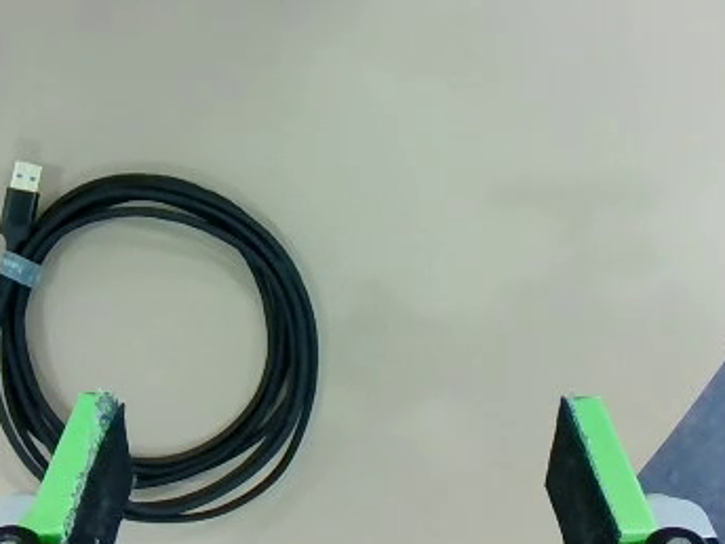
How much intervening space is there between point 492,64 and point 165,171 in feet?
0.581

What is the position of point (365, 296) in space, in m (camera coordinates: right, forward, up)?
(0.002, 0.370, -0.012)

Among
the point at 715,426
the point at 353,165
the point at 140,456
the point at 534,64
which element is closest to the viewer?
the point at 140,456

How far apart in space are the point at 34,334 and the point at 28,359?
15 millimetres

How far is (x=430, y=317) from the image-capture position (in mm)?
378

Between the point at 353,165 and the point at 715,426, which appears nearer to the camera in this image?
the point at 353,165

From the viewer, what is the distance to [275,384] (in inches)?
13.80

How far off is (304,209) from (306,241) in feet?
0.050

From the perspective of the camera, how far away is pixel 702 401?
4.814 feet

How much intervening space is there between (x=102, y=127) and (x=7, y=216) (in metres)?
0.062

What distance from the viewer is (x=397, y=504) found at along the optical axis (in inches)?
14.74

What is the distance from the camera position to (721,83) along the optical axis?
1.401 ft

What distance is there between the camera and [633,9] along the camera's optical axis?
1.345 feet

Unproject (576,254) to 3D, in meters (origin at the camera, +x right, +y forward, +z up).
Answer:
(0.115, 0.399, 0.009)

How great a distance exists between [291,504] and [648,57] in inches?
12.39

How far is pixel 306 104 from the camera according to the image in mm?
362

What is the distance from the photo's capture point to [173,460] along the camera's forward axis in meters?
0.339

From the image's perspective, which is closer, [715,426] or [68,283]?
[68,283]

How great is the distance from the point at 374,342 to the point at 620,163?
0.561 feet

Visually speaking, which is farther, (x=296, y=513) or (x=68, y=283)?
(x=296, y=513)

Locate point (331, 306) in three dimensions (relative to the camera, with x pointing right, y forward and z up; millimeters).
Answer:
(-15, 366, -17)

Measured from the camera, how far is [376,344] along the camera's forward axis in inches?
14.62

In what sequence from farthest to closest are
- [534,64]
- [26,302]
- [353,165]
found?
[534,64], [353,165], [26,302]
